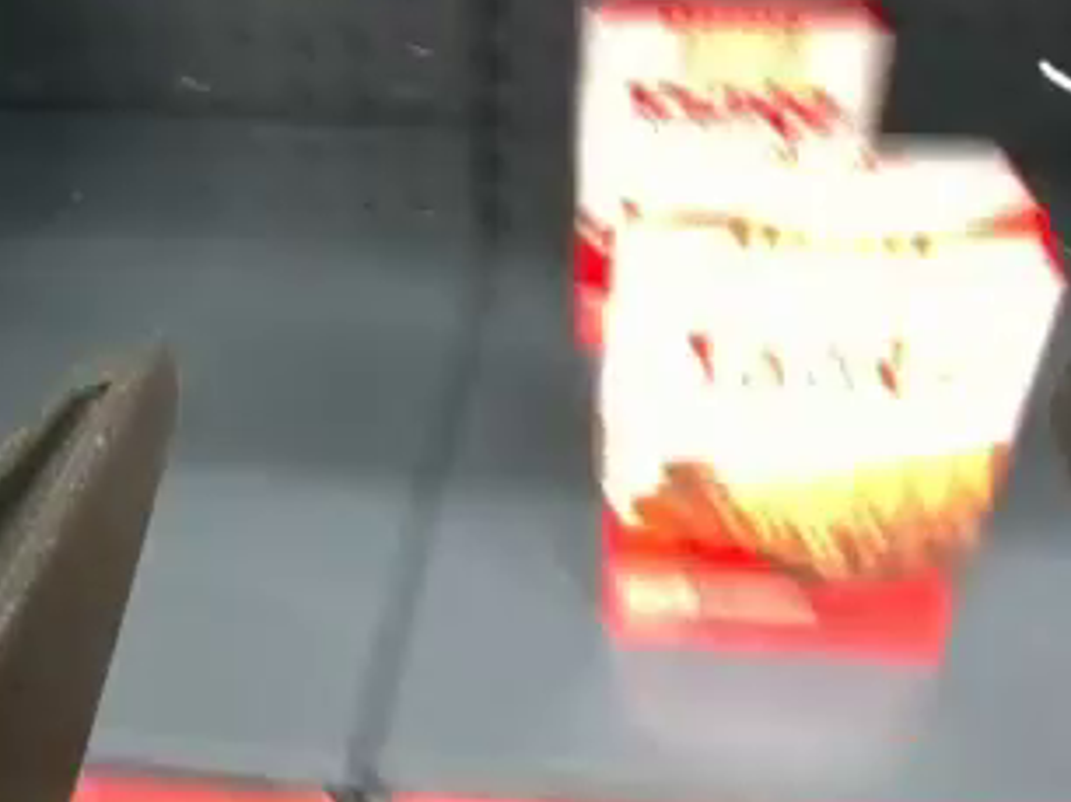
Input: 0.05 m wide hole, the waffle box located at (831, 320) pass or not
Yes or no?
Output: no
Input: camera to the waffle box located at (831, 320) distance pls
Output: approximately 27.9 cm
